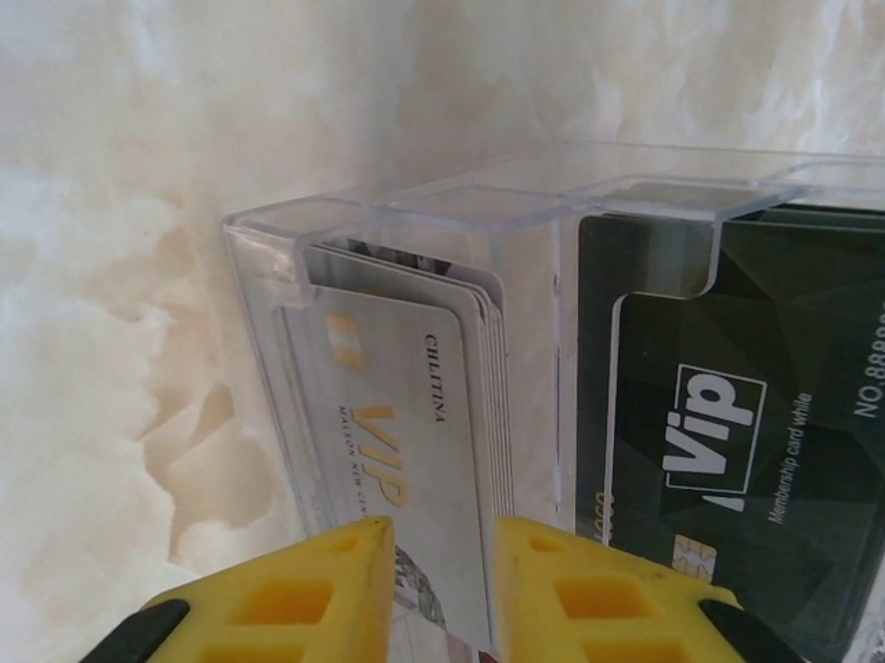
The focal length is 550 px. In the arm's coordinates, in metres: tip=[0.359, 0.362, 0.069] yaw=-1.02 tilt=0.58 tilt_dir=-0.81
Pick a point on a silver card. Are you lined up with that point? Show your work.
Silver card: at (403, 471)
Where the gripper would land: (381, 474)
Offset right in the picture ≈ 0.003 m
Offset up in the picture ≈ 0.002 m
Picture right, in the arm's axes = (cos(yaw), sin(yaw)) = (cos(-1.02), sin(-1.02)) = (0.523, -0.852)
Picture up, in the arm's axes = (-sin(yaw), cos(yaw)) = (0.852, 0.523)
Move = offset right × picture right + offset up × picture up = 0.003 × (0.523, -0.852) + 0.002 × (0.852, 0.523) = (0.003, -0.002) m
Goal = tip + move = (0.359, 0.362) + (0.003, -0.002) = (0.362, 0.360) m
Distance to move = √(0.003² + (-0.002)²) = 0.004 m
Lined up (within 0.02 m)? 0.004 < 0.02, so yes
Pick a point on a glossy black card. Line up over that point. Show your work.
Glossy black card: at (719, 416)
Where the gripper would land: (381, 474)
Offset right in the picture ≈ 0.049 m
Offset up in the picture ≈ 0.018 m
Picture right, in the arm's axes = (cos(yaw), sin(yaw)) = (cos(-1.02), sin(-1.02)) = (0.523, -0.852)
Picture up, in the arm's axes = (-sin(yaw), cos(yaw)) = (0.852, 0.523)
Move = offset right × picture right + offset up × picture up = 0.049 × (0.523, -0.852) + 0.018 × (0.852, 0.523) = (0.041, -0.032) m
Goal = tip + move = (0.359, 0.362) + (0.041, -0.032) = (0.400, 0.330) m
Distance to move = √(0.041² + (-0.032)²) = 0.052 m
Already lined up (within 0.02 m)? 0.052 ≥ 0.02, so no
